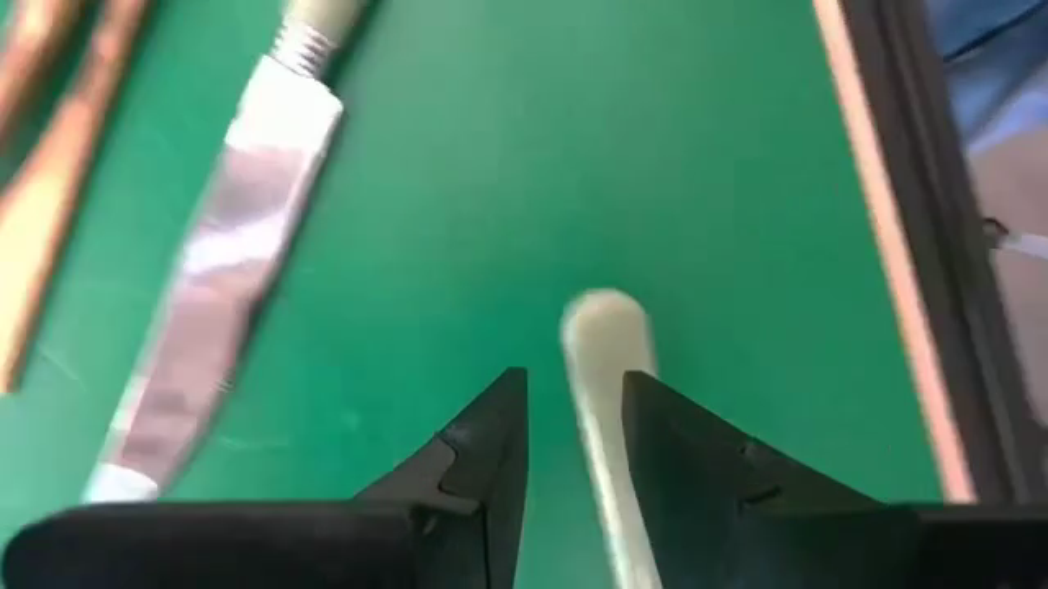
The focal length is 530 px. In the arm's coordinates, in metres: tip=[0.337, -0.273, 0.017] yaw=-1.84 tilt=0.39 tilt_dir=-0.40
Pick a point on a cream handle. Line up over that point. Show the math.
Cream handle: pixel (605, 354)
Where the gripper would land: (565, 380)
Gap right in the image: about 0.010 m
Gap up in the image: about 0.007 m
Image right, in the arm's axes = (cos(yaw), sin(yaw)) = (cos(-1.84), sin(-1.84)) = (-0.266, -0.964)
Image up, in the arm's axes = (-sin(yaw), cos(yaw)) = (0.964, -0.266)
Move = gap right * image right + gap up * image up = 0.010 * (-0.266, -0.964) + 0.007 * (0.964, -0.266) = (0.004, -0.012) m
Goal = tip + move = (0.337, -0.273) + (0.004, -0.012) = (0.341, -0.285) m
Length of the move = sqrt(0.004^2 + (-0.012)^2) = 0.013 m
Lined up to begin with (within 0.02 m)? 0.013 < 0.02, so yes
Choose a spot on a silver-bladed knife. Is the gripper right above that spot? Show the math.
Silver-bladed knife: pixel (213, 295)
Where the gripper would land: (565, 380)
Gap right in the image: about -0.084 m
Gap up in the image: about 0.020 m
Image right, in the arm's axes = (cos(yaw), sin(yaw)) = (cos(-1.84), sin(-1.84)) = (-0.266, -0.964)
Image up, in the arm's axes = (-sin(yaw), cos(yaw)) = (0.964, -0.266)
Move = gap right * image right + gap up * image up = -0.084 * (-0.266, -0.964) + 0.020 * (0.964, -0.266) = (0.042, 0.076) m
Goal = tip + move = (0.337, -0.273) + (0.042, 0.076) = (0.379, -0.197) m
Length of the move = sqrt(0.042^2 + 0.076^2) = 0.087 m
Lined up (within 0.02 m)? 0.087 >= 0.02, so no
